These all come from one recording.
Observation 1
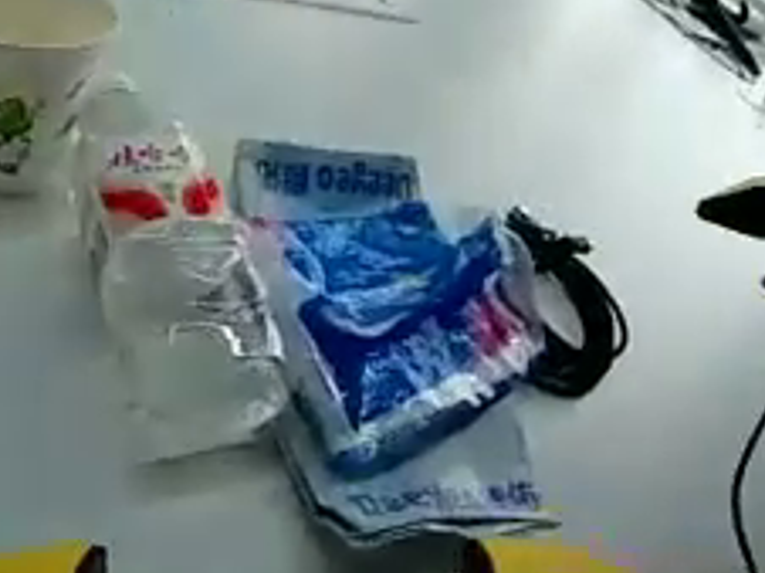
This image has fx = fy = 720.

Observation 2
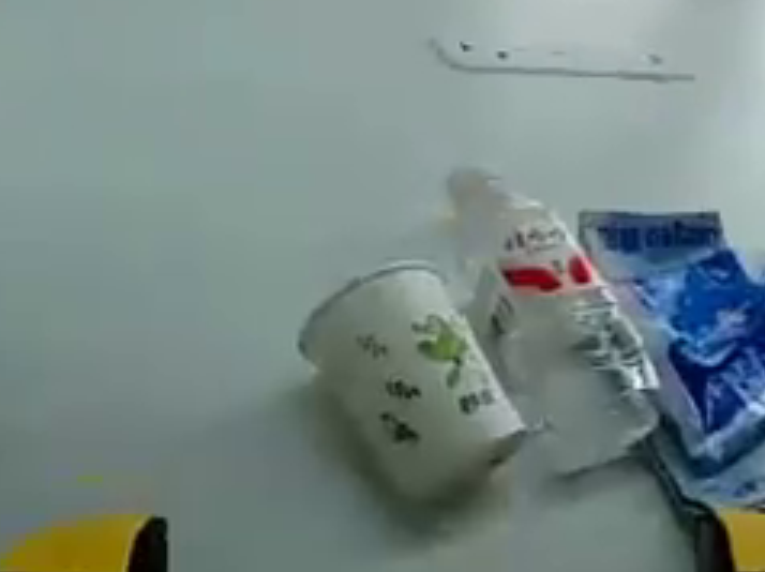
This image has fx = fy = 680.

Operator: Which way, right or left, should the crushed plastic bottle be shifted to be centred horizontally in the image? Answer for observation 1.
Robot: right
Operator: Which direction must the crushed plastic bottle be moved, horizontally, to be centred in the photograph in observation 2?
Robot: left
